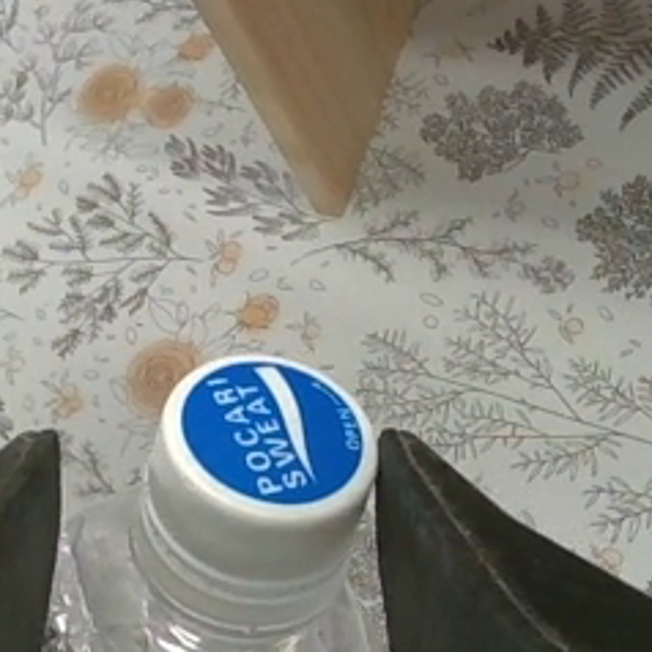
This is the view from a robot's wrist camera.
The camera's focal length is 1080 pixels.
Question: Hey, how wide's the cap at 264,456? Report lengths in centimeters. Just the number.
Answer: 2.7

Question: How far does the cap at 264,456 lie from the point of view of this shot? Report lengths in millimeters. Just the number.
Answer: 140

